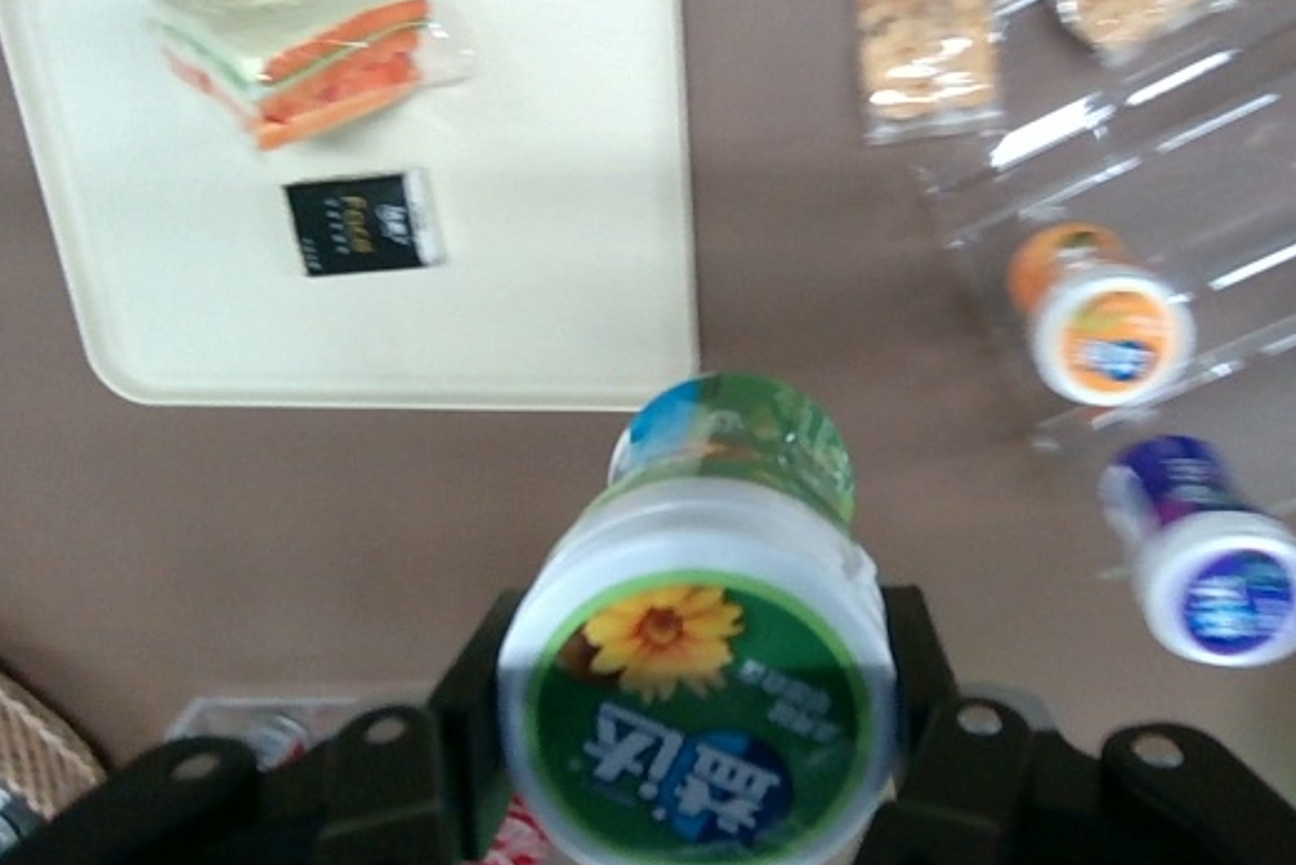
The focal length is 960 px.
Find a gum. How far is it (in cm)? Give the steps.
Pixel: (701, 694)
Endpoints: (505, 645), (885, 623)
Size in the image = sqrt((885 - 505)^2 + (645 - 623)^2) = 381 px
True size ≈ 4.9 cm
Distance = focal length * true size / size in the image = 960 * 4.9 / 381 = 12.3 cm
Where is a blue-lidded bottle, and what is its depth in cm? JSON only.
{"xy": [1229, 584], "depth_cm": 32.9}
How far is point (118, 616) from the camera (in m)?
0.66
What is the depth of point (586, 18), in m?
0.51
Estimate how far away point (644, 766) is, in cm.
12.6
